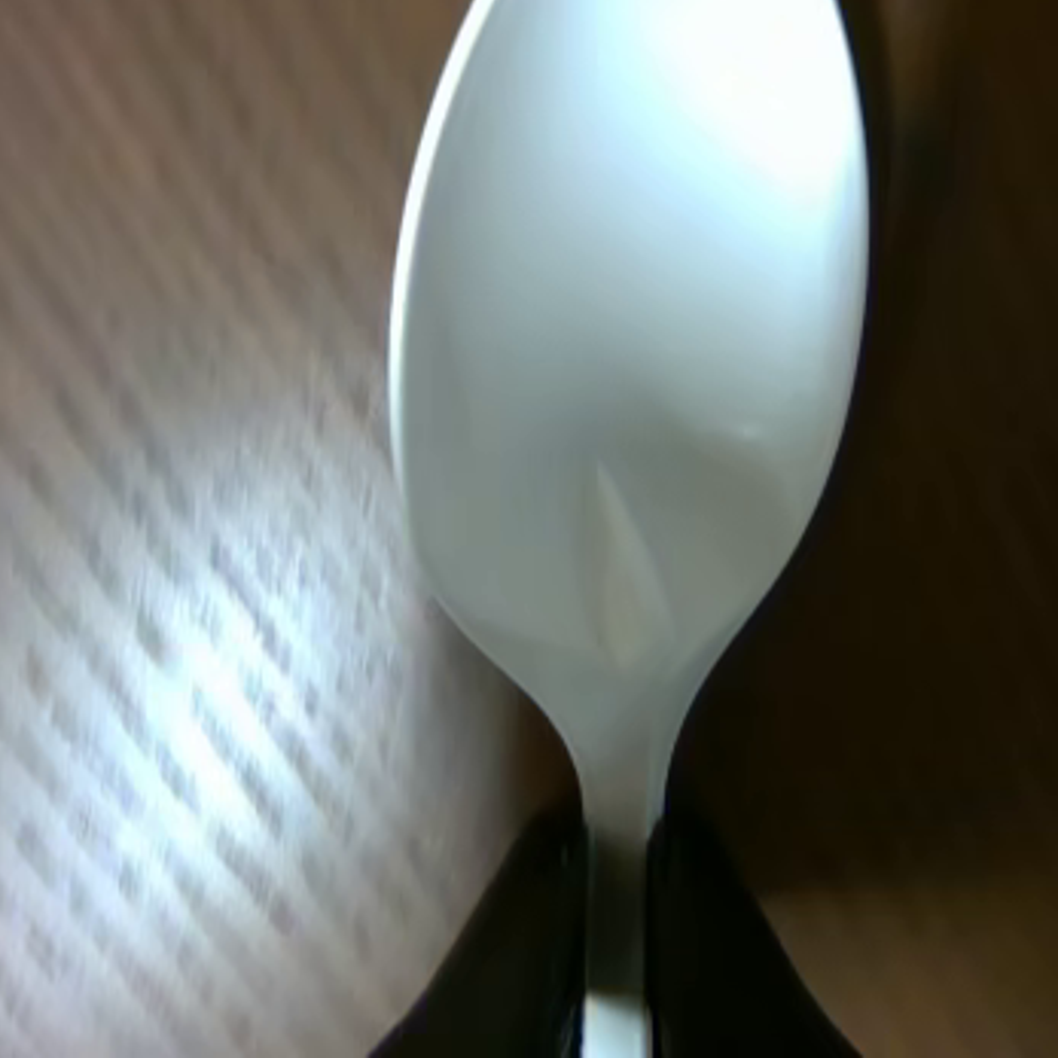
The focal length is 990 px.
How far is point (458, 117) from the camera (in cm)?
7.6
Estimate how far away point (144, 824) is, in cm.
9.5
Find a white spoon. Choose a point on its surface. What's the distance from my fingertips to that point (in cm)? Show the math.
Where the fingertips would meet: pixel (595, 861), depth ≈ 9.5 cm
White spoon: pixel (635, 260), depth ≈ 7.7 cm
Ahead = object depth - fingertip depth = 7.7 - 9.5 = -1.8 cm
Right of the fingertips ≈ 0.3 cm
Down from the fingertips ≈ -5.3 cm
Distance = √(ahead² + right² + down²) = √((-1.8)² + 0.3² + (-5.3)²) = 5.6 cm
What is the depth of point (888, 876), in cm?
9.7
